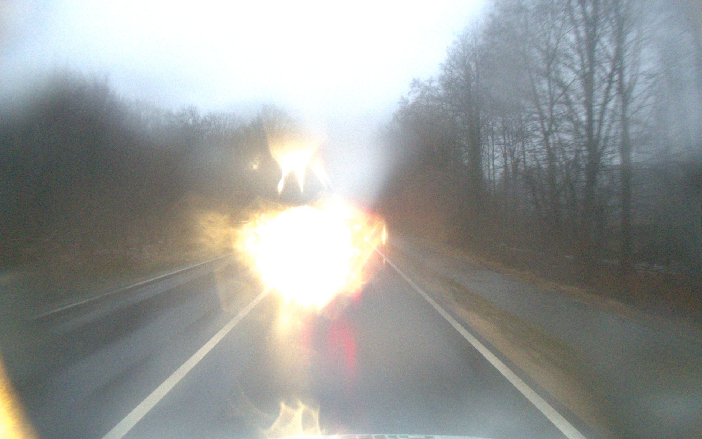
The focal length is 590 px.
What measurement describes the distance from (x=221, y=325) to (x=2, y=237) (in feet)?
47.2

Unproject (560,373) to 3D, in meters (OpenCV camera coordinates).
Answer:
(2.12, 1.57, 6.15)

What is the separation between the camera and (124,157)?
2975cm

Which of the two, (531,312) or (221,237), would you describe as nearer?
(531,312)

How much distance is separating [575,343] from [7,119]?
27.6 m

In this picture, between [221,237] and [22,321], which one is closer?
[22,321]

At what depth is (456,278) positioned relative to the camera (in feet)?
51.7

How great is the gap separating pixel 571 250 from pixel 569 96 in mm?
6213

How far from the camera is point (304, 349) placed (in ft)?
22.9

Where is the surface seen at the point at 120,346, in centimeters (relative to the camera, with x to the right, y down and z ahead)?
(-286, 150, 712)

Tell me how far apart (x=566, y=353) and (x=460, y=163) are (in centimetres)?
3154

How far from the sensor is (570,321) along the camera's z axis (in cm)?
981

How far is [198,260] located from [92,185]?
11.7 m

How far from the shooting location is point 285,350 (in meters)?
6.99

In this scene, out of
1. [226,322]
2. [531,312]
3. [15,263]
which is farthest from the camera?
[15,263]

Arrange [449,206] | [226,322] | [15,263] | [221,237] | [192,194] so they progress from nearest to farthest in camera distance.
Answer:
[226,322] < [15,263] < [192,194] < [221,237] < [449,206]

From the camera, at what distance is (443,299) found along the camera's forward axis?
11660mm

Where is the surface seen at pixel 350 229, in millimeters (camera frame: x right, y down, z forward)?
(-251, 540, 24946)

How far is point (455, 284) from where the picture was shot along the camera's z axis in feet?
48.1

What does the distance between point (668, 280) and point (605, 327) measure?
28.9 ft

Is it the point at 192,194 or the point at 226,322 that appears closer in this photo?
the point at 226,322

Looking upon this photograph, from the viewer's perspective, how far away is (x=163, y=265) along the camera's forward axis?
19395 millimetres

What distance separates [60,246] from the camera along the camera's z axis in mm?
22999
